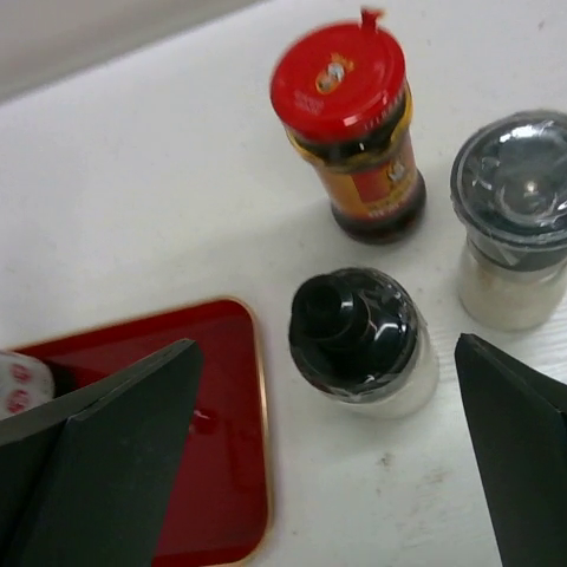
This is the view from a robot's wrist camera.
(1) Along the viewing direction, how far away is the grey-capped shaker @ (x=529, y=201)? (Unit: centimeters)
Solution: ~17.5 centimeters.
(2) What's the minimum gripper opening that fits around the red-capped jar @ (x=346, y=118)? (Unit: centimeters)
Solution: ~6.0 centimeters.
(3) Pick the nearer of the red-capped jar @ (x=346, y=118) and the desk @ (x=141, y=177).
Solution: The red-capped jar.
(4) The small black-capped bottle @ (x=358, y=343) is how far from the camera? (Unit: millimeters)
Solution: ~186 millimeters.
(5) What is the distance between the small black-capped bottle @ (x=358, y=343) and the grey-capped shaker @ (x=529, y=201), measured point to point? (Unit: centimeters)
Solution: ~8.5 centimeters.
